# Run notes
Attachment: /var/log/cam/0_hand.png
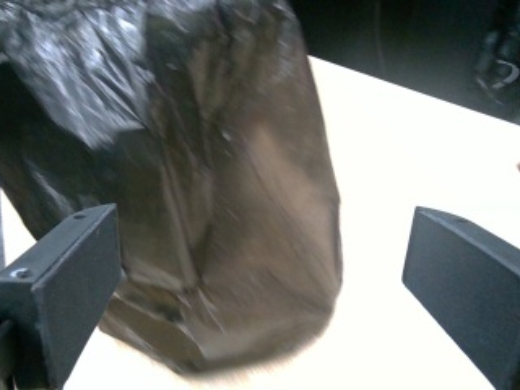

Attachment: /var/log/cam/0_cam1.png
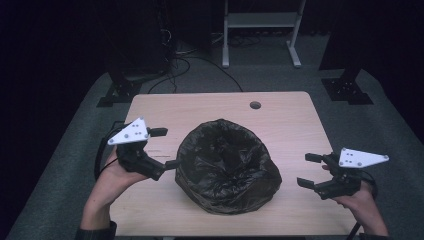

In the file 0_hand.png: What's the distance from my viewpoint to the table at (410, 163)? 0.417 m
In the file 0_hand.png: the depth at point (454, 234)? 0.084 m
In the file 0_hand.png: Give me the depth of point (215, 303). 0.190 m
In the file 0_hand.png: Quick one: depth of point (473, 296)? 0.078 m
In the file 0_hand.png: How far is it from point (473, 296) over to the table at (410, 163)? 0.365 m
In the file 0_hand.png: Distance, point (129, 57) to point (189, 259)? 0.100 m
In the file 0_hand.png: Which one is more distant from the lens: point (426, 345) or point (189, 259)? Point (426, 345)
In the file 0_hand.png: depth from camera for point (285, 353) 0.237 m
